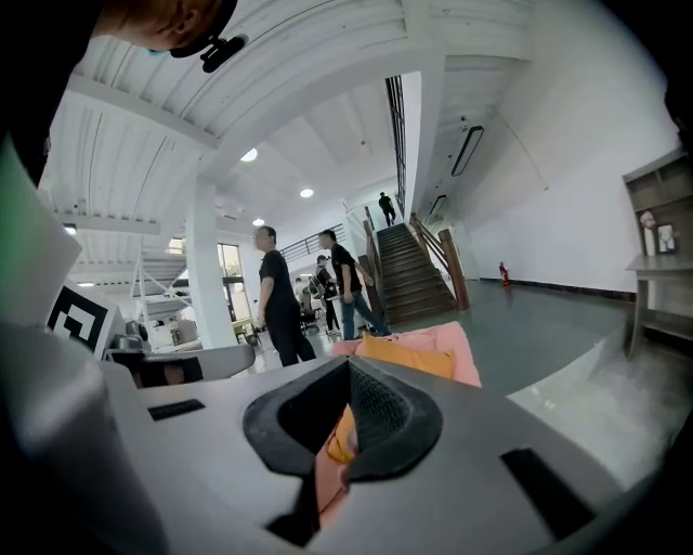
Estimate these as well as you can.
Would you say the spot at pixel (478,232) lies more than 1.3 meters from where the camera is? Yes
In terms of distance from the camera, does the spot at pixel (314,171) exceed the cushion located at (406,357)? Yes
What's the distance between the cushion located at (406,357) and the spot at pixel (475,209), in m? 4.00 meters
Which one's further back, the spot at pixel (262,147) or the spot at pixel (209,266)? The spot at pixel (262,147)
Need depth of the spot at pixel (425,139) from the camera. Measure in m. 1.61 meters
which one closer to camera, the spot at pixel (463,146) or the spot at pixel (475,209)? The spot at pixel (463,146)
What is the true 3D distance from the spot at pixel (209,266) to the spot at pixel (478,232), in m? 4.86 meters
